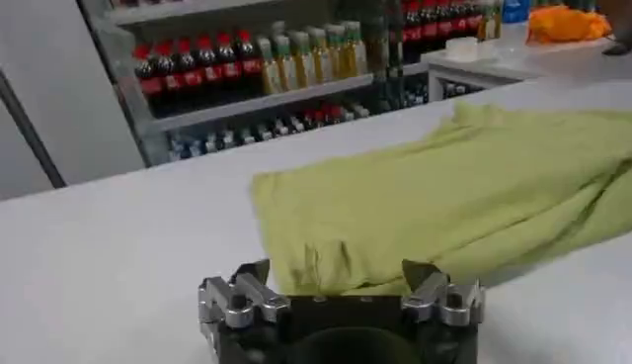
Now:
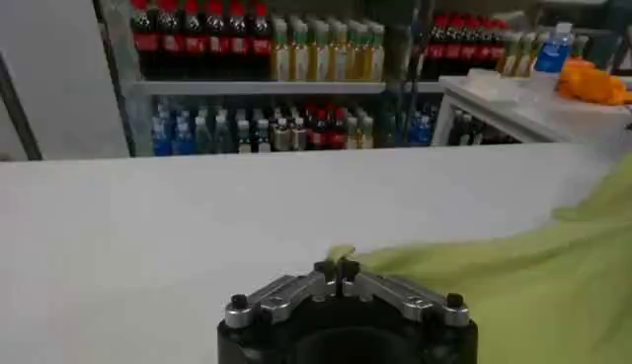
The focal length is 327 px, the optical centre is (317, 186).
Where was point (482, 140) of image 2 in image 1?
hidden
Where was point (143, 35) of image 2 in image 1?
[147, 80]
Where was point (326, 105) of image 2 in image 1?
[321, 107]
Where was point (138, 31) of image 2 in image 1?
[143, 77]
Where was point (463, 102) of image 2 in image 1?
[449, 73]
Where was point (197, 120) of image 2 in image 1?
[208, 144]
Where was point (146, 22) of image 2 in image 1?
[148, 68]
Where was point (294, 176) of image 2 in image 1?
[287, 153]
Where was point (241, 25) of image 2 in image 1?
[230, 51]
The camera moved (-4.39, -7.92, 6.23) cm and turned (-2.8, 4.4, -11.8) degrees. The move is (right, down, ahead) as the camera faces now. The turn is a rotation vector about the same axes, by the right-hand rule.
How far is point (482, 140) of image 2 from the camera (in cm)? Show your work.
In image 1: hidden, so can't triangulate
Estimated depth ≈ 152.9 cm
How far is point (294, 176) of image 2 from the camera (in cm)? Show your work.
In image 1: (287, 153)
Lens distortion: small
With the camera's turn undone = (287, 153) rotated by (2.8, -4.4, 11.8) degrees = (271, 128)
Disparity in y = 128 - 176 = -48 px
Pixels from centre = 128 - 186 = -58 px
Depth = (focal length * move down - pixels from centre * move ahead) / disparity = (327 * (-7.92) - (-58) * 6.23) / (-48) = (-2589.84 - (-361.34)) / (-48) = -2228.5 / (-48) = 46.4 cm
